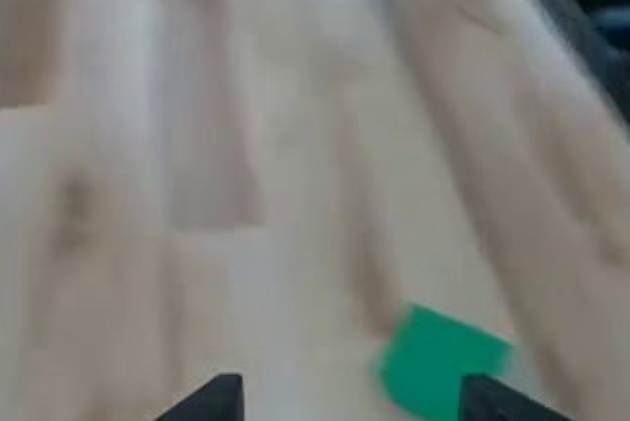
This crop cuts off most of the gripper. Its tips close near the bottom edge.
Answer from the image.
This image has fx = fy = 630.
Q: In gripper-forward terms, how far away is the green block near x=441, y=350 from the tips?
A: 0.096 m
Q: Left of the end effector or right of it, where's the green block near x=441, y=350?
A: Right
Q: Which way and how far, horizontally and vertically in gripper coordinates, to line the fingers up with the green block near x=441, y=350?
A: 0.036 m right; 0.033 m down
